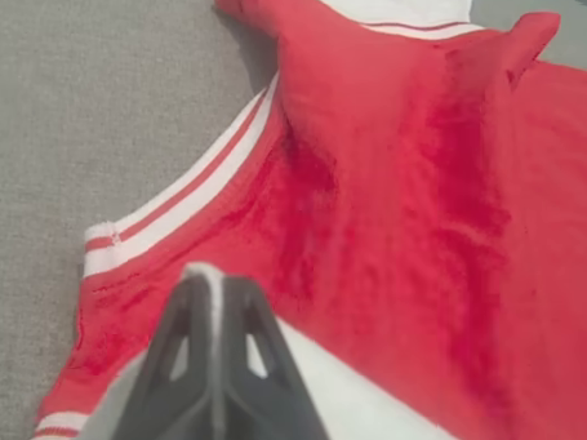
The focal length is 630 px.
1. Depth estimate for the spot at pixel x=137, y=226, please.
22.4 cm
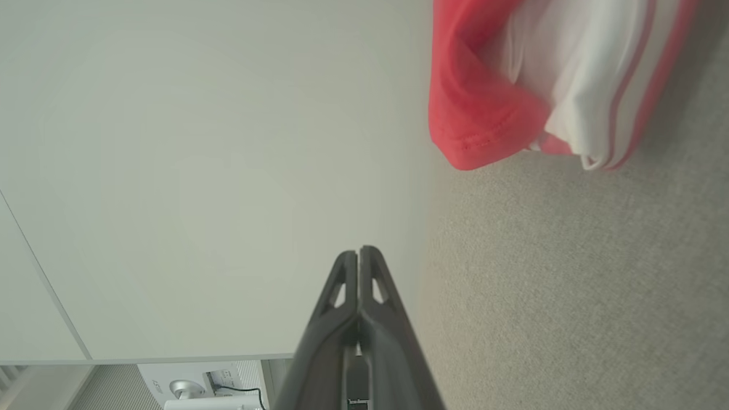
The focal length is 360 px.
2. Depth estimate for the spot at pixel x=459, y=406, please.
31.0 cm
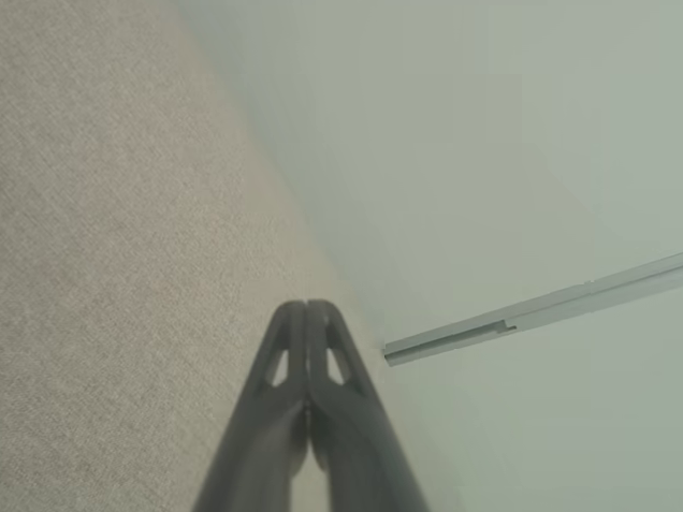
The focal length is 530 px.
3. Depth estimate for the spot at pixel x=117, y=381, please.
20.9 cm
